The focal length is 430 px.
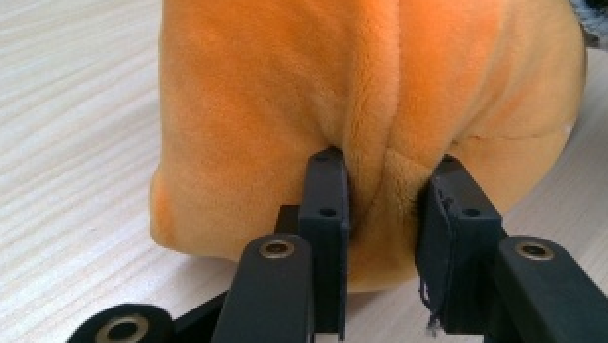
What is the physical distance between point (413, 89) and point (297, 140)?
0.095ft

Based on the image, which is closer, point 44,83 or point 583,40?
point 583,40

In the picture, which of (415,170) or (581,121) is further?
(581,121)

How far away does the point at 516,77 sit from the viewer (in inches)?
3.98

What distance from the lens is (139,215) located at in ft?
0.542

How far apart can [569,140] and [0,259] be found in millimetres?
238

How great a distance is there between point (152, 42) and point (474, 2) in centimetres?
17.8

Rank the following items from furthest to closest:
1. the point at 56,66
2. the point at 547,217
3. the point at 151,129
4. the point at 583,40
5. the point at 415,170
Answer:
the point at 56,66 → the point at 151,129 → the point at 547,217 → the point at 583,40 → the point at 415,170

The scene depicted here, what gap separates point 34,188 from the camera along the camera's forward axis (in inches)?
6.74

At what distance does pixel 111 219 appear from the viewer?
164mm

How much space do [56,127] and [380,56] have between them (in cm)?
16.1

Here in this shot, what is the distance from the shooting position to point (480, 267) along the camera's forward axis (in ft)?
0.244

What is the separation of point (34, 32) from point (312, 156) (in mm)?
202

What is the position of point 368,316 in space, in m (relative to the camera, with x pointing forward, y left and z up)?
(0.144, -0.022, -0.049)

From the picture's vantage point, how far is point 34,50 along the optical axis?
0.220m

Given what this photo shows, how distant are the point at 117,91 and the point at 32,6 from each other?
8.7 centimetres

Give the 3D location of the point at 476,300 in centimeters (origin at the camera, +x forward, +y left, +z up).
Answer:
(7.7, -3.2, -2.4)

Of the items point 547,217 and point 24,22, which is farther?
point 24,22

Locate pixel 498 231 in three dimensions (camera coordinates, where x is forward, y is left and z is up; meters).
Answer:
(0.073, -0.034, -0.011)

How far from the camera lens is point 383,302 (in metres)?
0.147

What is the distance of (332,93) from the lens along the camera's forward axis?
0.296 ft

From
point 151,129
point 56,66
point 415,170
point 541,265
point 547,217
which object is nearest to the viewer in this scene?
point 541,265

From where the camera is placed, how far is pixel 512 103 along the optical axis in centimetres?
9.6
